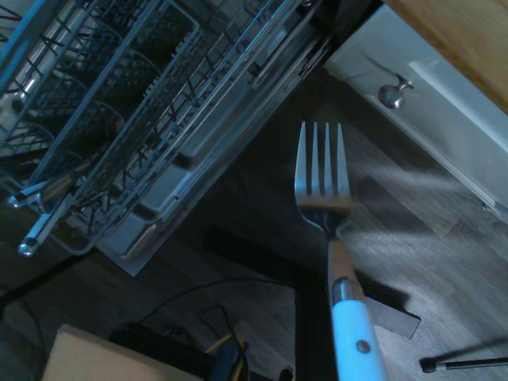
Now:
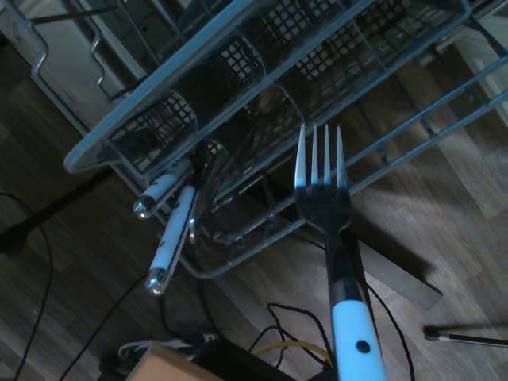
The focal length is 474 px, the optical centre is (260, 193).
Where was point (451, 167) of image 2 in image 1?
[392, 195]
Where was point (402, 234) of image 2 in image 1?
[369, 268]
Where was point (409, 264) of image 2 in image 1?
[385, 297]
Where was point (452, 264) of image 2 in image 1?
[424, 289]
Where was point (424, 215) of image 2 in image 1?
[383, 246]
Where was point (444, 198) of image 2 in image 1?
[395, 225]
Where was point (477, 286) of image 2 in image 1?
[455, 306]
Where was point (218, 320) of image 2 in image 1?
out of view
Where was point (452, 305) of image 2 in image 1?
[438, 332]
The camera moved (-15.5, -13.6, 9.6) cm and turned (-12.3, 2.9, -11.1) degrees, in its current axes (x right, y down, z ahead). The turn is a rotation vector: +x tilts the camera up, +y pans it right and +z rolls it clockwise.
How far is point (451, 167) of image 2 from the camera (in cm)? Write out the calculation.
In image 1: (392, 195)
Lens distortion: small
Without the rotation = (392, 195) rotated by (12.3, -2.9, 11.1) degrees = (376, 117)
Disparity in x = 376 - 451 = -75 px
Pixels from centre = 376 - 260 = 116 px
Depth = (focal length * move right - pixels from centre * move ahead) / disparity = (474 * (-15.5) - 116 * 9.6) / (-75) = (-7347 - 1113.6) / (-75) = -8460.6 / (-75) = 112.8 cm
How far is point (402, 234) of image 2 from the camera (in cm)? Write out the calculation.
In image 1: (369, 268)
Lens distortion: small
Without the rotation = (369, 268) rotated by (12.3, -2.9, 11.1) degrees = (336, 183)
Disparity in x = 336 - 402 = -66 px
Pixels from centre = 336 - 260 = 76 px
Depth = (focal length * move right - pixels from centre * move ahead) / disparity = (474 * (-15.5) - 76 * 9.6) / (-66) = (-7347 - 729.6) / (-66) = -8076.6 / (-66) = 122.4 cm
